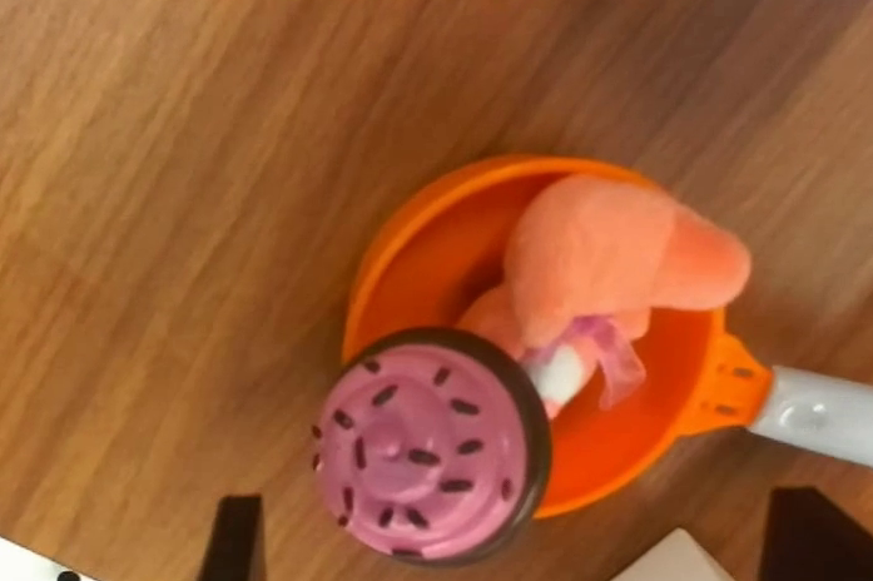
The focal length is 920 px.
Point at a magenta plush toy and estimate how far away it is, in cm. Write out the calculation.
Pixel: (416, 446)
Opposite edges: (432, 329), (432, 565)
Size in the image = 565 − 329 = 236 px
Real size ≈ 4.6 cm
Distance from the camera = focal length × real size ÷ size in the image = 920 × 4.6 ÷ 236 = 17.9 cm
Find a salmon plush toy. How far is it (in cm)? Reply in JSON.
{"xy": [594, 258], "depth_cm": 18.1}
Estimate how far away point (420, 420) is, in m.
0.17
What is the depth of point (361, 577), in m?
0.27
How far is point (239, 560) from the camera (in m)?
0.13
